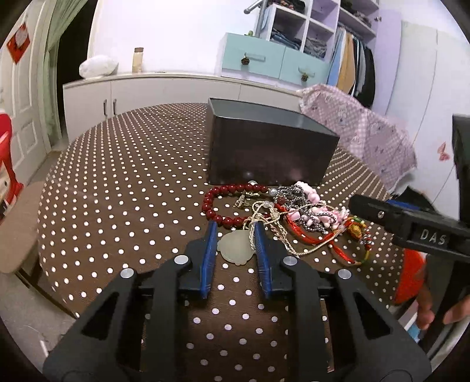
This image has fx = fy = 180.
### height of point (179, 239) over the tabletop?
around 0 millimetres

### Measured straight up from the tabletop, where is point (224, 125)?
around 59 millimetres

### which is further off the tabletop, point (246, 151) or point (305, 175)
point (246, 151)

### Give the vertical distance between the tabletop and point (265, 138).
around 51 millimetres

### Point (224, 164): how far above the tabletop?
around 22 millimetres

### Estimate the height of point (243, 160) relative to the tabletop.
around 27 millimetres

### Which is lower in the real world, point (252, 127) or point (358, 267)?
point (358, 267)

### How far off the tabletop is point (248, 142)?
around 46 millimetres

